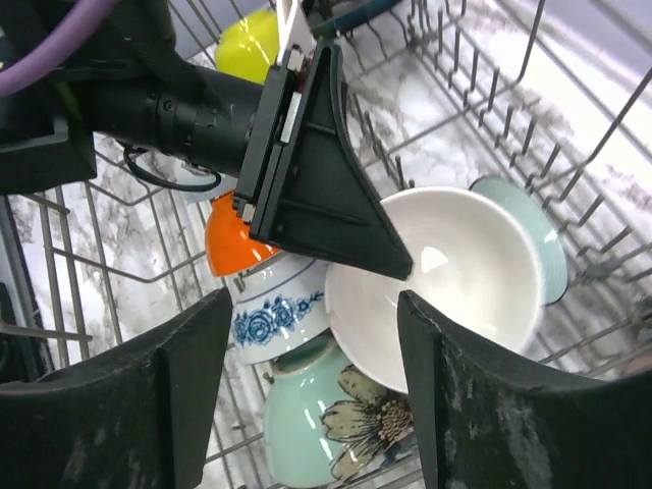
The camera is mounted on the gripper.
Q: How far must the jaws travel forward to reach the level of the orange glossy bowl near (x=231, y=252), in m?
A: 0.129 m
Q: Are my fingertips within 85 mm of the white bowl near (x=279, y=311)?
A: No
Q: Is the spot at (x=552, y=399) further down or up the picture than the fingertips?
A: Down
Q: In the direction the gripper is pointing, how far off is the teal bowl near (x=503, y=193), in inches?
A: 7.1 in
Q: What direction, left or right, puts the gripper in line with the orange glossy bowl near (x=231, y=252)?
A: Left
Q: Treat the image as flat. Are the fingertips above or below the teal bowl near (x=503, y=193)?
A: Below
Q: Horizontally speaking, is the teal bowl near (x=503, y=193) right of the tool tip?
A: Yes
